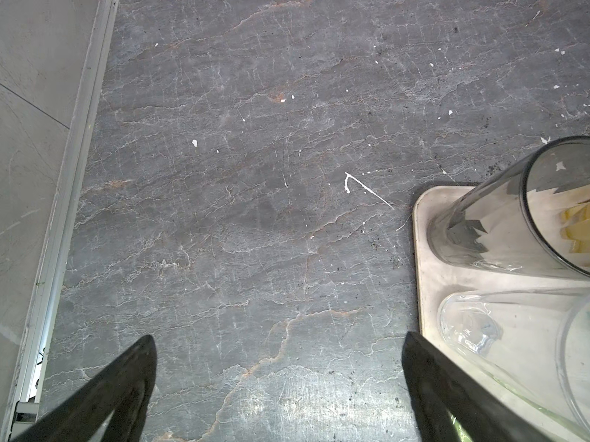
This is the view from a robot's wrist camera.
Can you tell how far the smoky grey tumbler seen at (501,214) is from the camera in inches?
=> Maybe 6.8 inches.
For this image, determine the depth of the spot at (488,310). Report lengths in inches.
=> Depth: 8.2 inches.
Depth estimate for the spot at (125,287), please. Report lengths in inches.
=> 11.3 inches or so.
